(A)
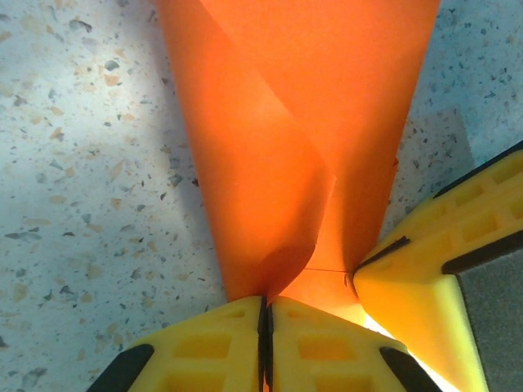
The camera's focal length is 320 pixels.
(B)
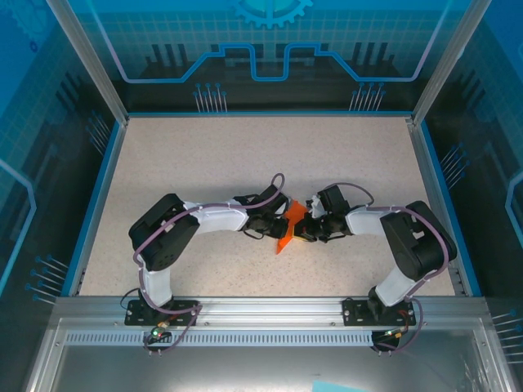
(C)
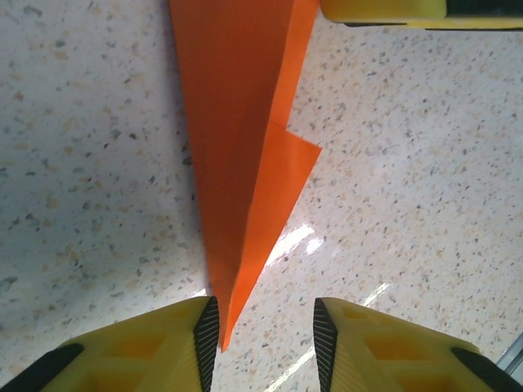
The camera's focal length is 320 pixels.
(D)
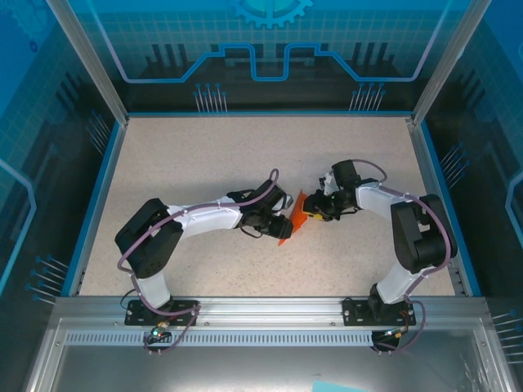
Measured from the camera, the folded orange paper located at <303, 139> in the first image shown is 9.3cm away.
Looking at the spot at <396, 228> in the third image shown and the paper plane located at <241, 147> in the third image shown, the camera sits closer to the paper plane located at <241, 147> in the third image shown.
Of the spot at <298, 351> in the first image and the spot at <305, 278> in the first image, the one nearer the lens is the spot at <298, 351> in the first image.
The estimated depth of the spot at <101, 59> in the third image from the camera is 10.6cm.
